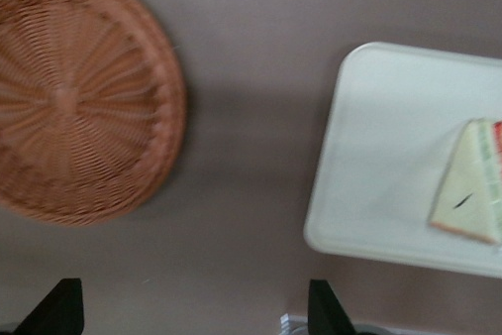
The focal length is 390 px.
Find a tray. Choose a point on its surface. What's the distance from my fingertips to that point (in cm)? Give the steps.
Where the fingertips would meet: at (198, 284), depth ≈ 16.3 cm
Tray: at (383, 145), depth ≈ 46.4 cm
Ahead = object depth - fingertip depth = 46.4 - 16.3 = 30.1 cm
Right of the fingertips ≈ 20.1 cm
Down from the fingertips ≈ -7.1 cm
Straight-line distance = √(ahead² + right² + down²) = √(30.1² + 20.1² + (-7.1)²) = 36.9 cm
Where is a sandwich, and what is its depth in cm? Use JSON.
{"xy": [482, 185], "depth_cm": 41.3}
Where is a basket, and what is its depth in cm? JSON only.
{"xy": [57, 85], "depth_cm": 45.2}
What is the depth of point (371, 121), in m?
0.455
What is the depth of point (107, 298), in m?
0.569
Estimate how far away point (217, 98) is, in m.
0.458
